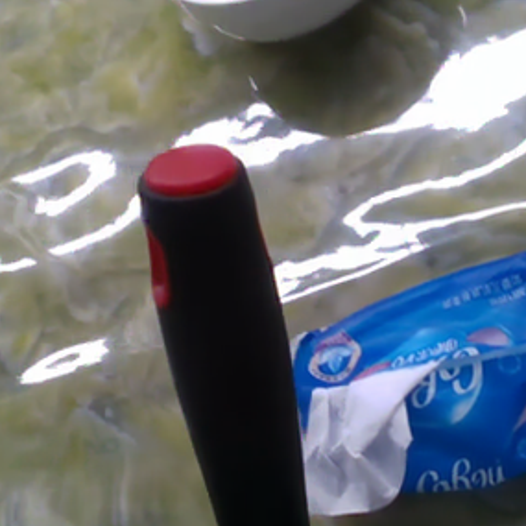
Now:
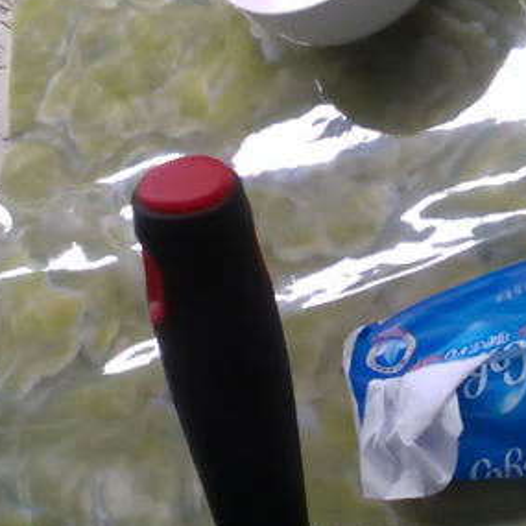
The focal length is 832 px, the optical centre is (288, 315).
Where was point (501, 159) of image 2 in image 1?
[443, 163]
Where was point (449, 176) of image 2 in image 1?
[391, 179]
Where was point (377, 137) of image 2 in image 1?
[317, 138]
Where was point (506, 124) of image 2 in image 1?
[450, 128]
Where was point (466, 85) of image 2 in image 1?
[408, 87]
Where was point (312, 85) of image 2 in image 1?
[247, 83]
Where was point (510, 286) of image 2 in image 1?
[457, 292]
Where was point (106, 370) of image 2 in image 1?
[24, 378]
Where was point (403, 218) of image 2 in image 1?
[344, 222]
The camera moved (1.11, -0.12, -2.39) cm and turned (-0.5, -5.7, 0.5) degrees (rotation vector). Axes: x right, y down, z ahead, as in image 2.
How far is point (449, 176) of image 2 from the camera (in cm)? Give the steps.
Same point in image 1: (391, 179)
Lens distortion: small
Without the rotation = (391, 179) rotated by (0.5, 5.7, -0.5) degrees = (475, 168)
Parallax in x = 475 - 449 = 26 px
Pixels from centre = 475 - 288 = 187 px
Depth = (focal length * move right - pixels from centre * move ahead) / parallax = (832 * 1.11 - 187 * (-2.39)) / 26 = (923.52 - (-446.93)) / 26 = 1370.45 / 26 = 52.7 cm
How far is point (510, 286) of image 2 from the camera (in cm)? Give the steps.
Same point in image 1: (457, 292)
Lens distortion: small
Without the rotation = (457, 292) rotated by (0.5, 5.7, -0.5) degrees = (545, 282)
Parallax in x = 545 - 510 = 35 px
Pixels from centre = 545 - 288 = 257 px
Depth = (focal length * move right - pixels from centre * move ahead) / parallax = (832 * 1.11 - 257 * (-2.39)) / 35 = (923.52 - (-614.23)) / 35 = 1537.75 / 35 = 43.9 cm
